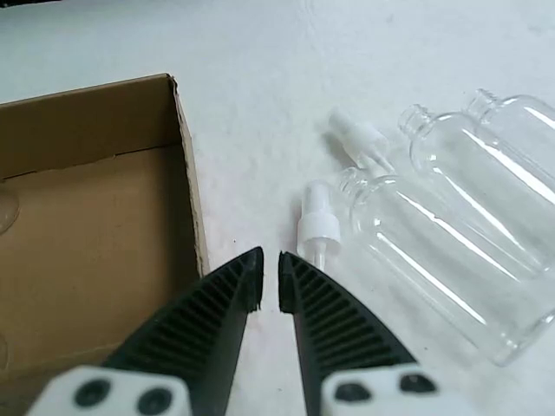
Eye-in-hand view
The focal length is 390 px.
Which of these two is further from the camera: point (196, 315), point (297, 268)?
=> point (297, 268)
how far away is point (157, 341) from the camera in this shot
I need it in cm. Leave out the unit.
=> 9.0
At what distance from the camera does point (226, 80) appear? I need it in cm. Leave out the unit.
=> 32.0
how far away is point (339, 305) from the camera in this shot
I need it in cm. Leave out the unit.
=> 10.7
I need to know which of point (18, 26) and point (437, 169) is farther from the camera.
=> point (18, 26)
